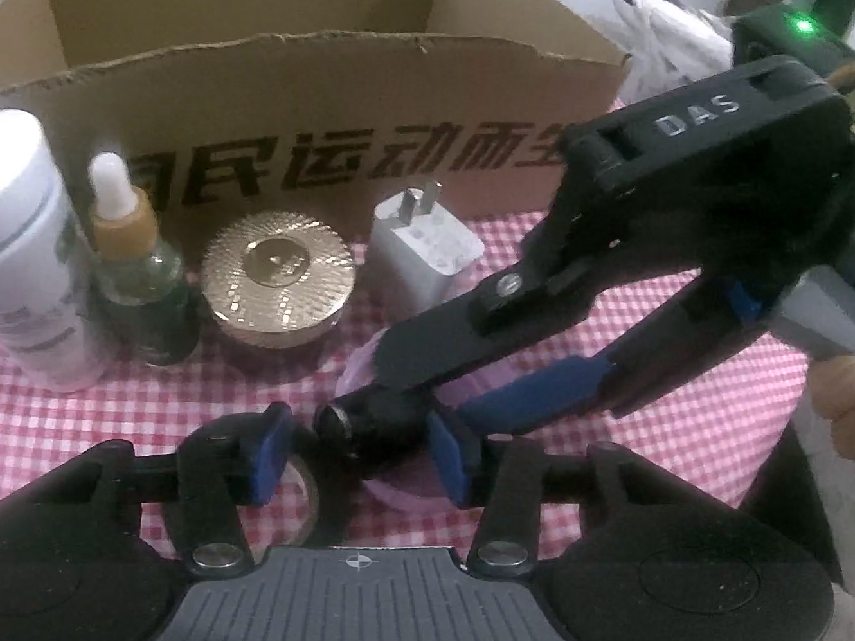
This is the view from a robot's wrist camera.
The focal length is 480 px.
In this gripper camera view, is the gold-lidded jar near (279, 274) narrow enough to fit between fingers that open to 91mm?

Yep

In the image, is the cardboard box near (311, 68) down or up with respect to the dropper bottle near (146, 292)?

Up

The dropper bottle near (146, 292) doesn't move. Which way, right or left, does the cardboard box near (311, 68) need to travel in the image to reach it?

Left

The dropper bottle near (146, 292): which way does the gold-lidded jar near (279, 274) have to move to get there, right or left?

Left

In the image, to move the gold-lidded jar near (279, 274) to the cardboard box near (311, 68), is the direction down or up?

Up

